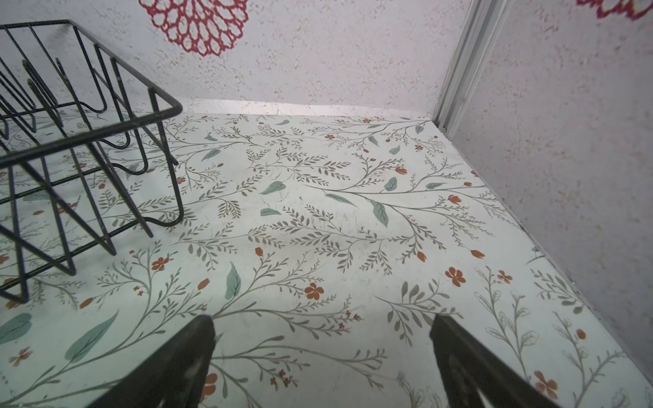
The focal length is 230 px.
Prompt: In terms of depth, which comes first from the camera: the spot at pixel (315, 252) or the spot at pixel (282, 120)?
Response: the spot at pixel (315, 252)

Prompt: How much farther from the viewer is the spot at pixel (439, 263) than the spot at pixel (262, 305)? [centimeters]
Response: about 3.4 cm

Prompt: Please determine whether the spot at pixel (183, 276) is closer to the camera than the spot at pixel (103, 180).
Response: yep

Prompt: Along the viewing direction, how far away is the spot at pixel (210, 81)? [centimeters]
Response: about 42.9 cm

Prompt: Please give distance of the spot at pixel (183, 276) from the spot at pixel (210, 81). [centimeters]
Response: about 37.0 cm

